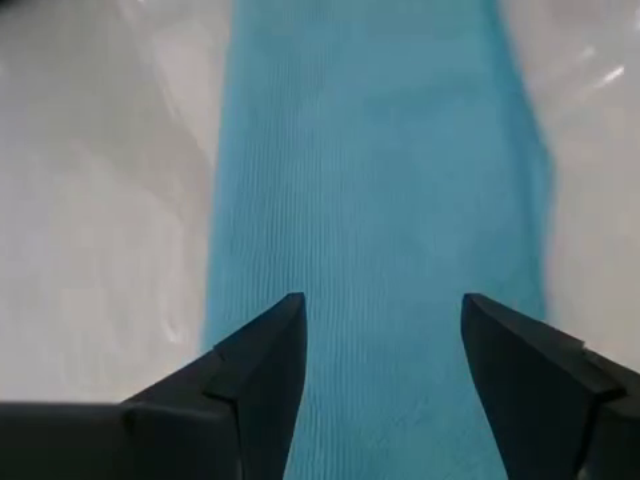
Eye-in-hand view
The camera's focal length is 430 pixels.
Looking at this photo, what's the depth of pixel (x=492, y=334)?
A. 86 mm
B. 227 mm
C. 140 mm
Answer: A.
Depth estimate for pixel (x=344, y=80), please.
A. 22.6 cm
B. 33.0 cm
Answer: A.
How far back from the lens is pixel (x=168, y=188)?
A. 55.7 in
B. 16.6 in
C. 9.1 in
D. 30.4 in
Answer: C.
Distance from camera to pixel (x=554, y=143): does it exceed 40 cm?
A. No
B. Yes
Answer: A.
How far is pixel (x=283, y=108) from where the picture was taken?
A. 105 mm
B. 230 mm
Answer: B.
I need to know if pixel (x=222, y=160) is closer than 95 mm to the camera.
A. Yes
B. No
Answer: B.
